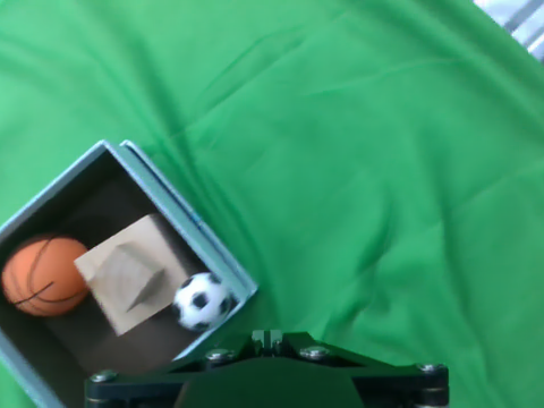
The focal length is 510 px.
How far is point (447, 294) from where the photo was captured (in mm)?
398

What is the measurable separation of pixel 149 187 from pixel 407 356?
9.23 inches

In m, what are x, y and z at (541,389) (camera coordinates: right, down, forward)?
(0.207, 0.142, 0.394)

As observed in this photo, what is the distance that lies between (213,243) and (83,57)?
0.611ft

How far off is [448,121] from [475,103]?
0.03 m

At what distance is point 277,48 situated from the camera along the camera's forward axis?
41.1 cm

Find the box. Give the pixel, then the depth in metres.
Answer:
(183,219), 0.366 metres

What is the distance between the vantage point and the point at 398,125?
0.41 m

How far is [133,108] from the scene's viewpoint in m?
0.41

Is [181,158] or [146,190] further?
[181,158]

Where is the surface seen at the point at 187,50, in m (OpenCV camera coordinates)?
(-0.068, -0.124, 0.415)

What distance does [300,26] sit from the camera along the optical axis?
1.348 ft

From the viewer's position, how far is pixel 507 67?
1.310 ft

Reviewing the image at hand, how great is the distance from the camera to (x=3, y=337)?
1.168ft

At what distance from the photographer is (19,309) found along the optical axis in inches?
15.33

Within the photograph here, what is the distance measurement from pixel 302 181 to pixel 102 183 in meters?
0.16
